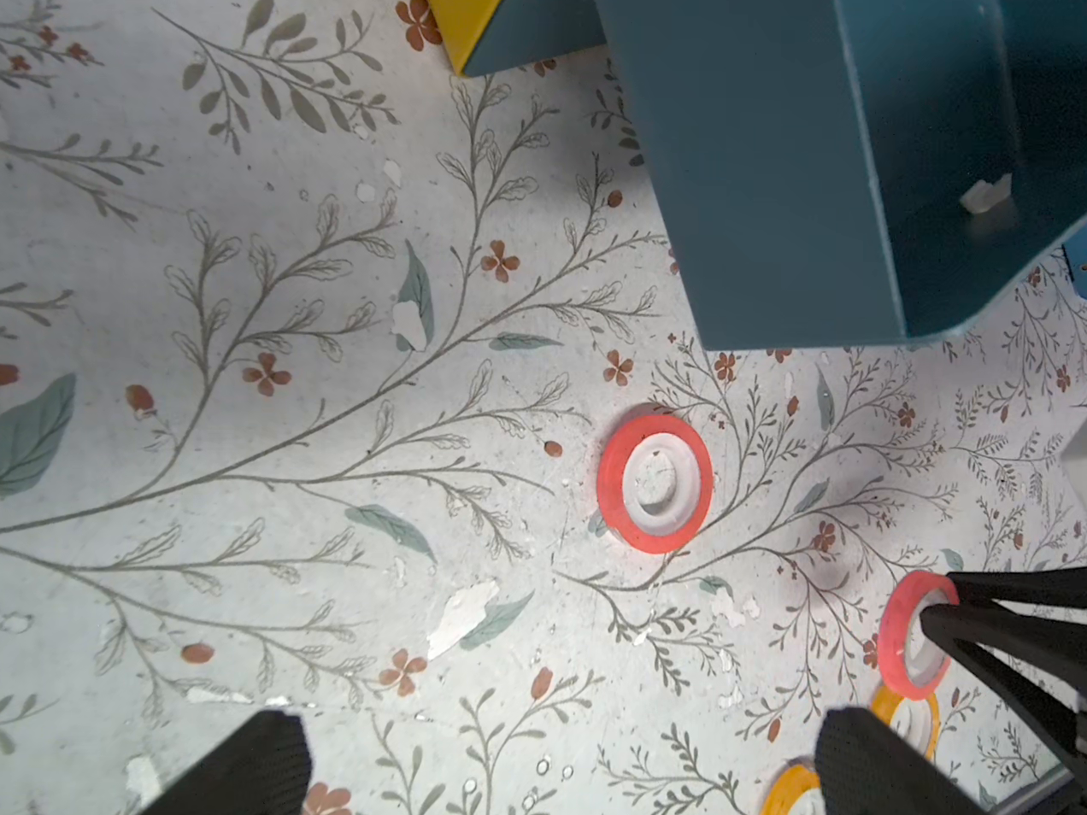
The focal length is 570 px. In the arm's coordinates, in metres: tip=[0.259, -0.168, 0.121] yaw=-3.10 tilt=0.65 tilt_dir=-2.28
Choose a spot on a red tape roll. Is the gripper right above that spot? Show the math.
Red tape roll: pixel (659, 528)
Spot straight below the gripper: (420, 568)
Offset right in the image ≈ 0.098 m
Offset up in the image ≈ 0.004 m
Image right, in the arm's axes = (cos(yaw), sin(yaw)) = (cos(-3.10), sin(-3.10)) = (-0.999, -0.042)
Image up, in the arm's axes = (-sin(yaw), cos(yaw)) = (0.042, -0.999)
Move = offset right * image right + offset up * image up = 0.098 * (-0.999, -0.042) + 0.004 * (0.042, -0.999) = (-0.098, -0.008) m
Goal = tip + move = (0.259, -0.168) + (-0.098, -0.008) = (0.161, -0.176) m
Distance to move = sqrt((-0.098)^2 + (-0.008)^2) = 0.098 m
Lined up (within 0.02 m)? 0.098 >= 0.02, so no
